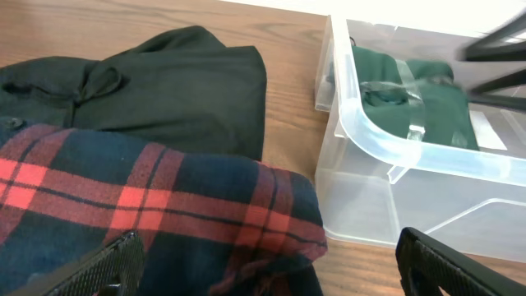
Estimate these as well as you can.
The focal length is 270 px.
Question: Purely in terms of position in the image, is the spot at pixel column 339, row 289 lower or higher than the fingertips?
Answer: Lower

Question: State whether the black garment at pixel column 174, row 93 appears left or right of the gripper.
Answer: left

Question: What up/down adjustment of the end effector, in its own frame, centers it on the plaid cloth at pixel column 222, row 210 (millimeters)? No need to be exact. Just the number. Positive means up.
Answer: -39

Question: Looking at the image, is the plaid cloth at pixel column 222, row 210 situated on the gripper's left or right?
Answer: left

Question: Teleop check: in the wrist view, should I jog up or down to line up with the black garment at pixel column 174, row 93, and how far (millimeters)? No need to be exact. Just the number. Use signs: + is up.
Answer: 9

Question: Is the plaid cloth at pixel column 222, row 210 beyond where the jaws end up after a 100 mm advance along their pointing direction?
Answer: Nope

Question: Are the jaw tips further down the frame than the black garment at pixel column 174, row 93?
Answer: Yep

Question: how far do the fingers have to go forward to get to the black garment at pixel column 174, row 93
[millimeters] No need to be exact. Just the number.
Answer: 177

